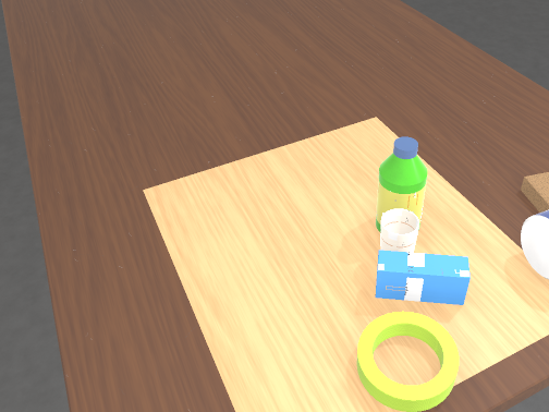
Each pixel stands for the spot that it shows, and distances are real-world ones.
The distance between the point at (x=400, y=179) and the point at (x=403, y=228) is 7.0 cm.
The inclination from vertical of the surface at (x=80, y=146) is 90°.
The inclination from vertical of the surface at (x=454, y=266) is 90°.
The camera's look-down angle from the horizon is 42°.
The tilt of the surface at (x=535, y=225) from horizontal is 88°.
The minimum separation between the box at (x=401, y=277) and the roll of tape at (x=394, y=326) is 3.4 cm.
